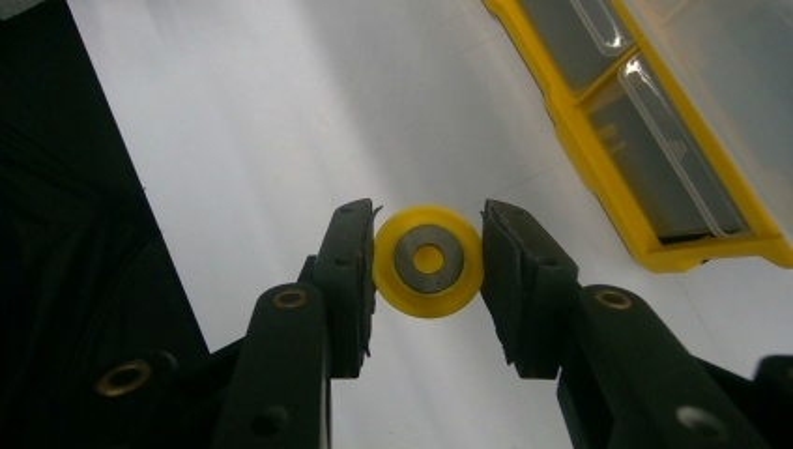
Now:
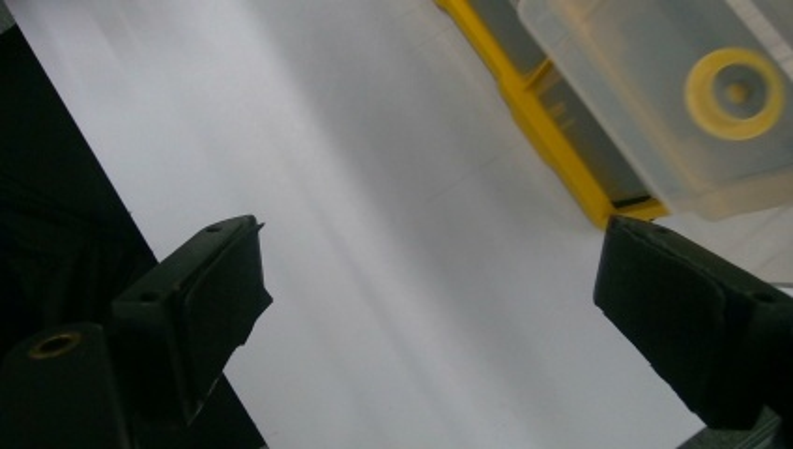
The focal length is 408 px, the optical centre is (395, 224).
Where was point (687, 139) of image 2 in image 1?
[765, 173]
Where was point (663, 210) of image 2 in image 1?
[721, 251]
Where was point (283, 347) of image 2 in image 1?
hidden
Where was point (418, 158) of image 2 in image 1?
[451, 167]
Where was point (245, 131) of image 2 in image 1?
[274, 119]
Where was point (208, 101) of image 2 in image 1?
[240, 84]
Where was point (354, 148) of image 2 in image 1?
[385, 149]
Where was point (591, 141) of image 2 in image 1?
[644, 168]
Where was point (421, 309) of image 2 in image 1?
[437, 329]
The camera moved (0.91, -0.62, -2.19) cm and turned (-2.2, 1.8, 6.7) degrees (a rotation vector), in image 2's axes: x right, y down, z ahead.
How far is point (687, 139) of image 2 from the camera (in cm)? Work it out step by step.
In image 1: (765, 173)
Lens distortion: small
Corrected for the turn = (765, 173) rotated by (2.2, -1.8, -6.7) degrees = (736, 117)
Shift in x = 736 - 687 = 49 px
Pixels from centre = 736 - 395 = 341 px
Depth = (focal length * move right - pixels from centre * move ahead) / shift = (408 * 0.91 - 341 * (-2.19)) / 49 = (371.28 - (-746.79)) / 49 = 1118.07 / 49 = 22.8 cm
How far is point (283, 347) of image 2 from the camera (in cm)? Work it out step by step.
In image 1: hidden, so can't triangulate
Estimated depth: about 32.6 cm
